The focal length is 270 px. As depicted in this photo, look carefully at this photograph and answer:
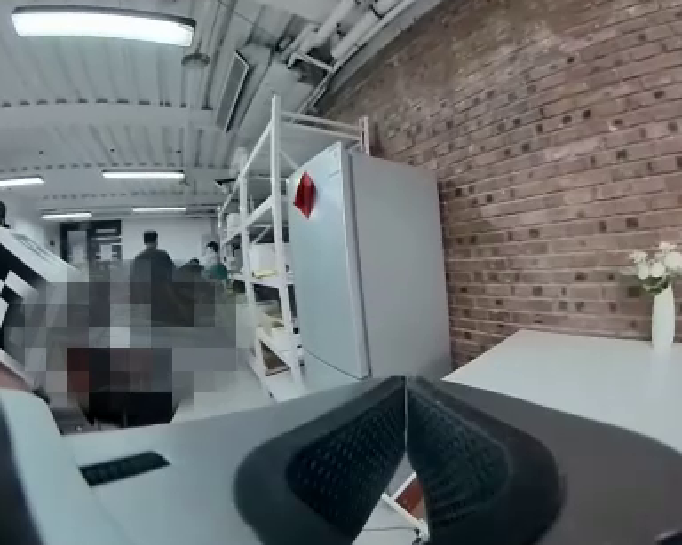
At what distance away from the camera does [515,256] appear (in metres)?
0.912

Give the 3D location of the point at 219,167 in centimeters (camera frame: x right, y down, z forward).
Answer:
(-207.6, -167.3, 429.9)

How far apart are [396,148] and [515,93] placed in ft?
2.444

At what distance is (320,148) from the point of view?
1.672 meters

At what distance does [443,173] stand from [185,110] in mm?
2828

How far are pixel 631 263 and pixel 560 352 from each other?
383mm

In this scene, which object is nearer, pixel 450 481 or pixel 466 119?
pixel 450 481

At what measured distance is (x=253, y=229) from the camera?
2341mm

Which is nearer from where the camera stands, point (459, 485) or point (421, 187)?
point (459, 485)

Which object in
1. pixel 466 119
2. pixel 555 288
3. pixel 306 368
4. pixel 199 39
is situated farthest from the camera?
pixel 199 39

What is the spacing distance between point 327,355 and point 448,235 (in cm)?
77.3

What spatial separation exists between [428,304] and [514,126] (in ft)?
2.743

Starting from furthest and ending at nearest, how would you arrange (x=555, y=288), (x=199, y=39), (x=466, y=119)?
(x=199, y=39) > (x=466, y=119) > (x=555, y=288)

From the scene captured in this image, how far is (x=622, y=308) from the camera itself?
577 millimetres

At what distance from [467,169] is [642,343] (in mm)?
981

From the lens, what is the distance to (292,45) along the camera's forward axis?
159.1 cm

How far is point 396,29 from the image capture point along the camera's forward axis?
1.295 m

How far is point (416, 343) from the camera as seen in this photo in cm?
107.3

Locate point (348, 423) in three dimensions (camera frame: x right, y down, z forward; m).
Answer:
(0.001, 0.046, 0.079)

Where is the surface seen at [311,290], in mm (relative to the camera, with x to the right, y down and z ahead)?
(-123, 74, 1147)

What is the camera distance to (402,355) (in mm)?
1030

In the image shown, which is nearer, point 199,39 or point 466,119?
point 466,119

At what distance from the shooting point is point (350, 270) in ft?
2.973
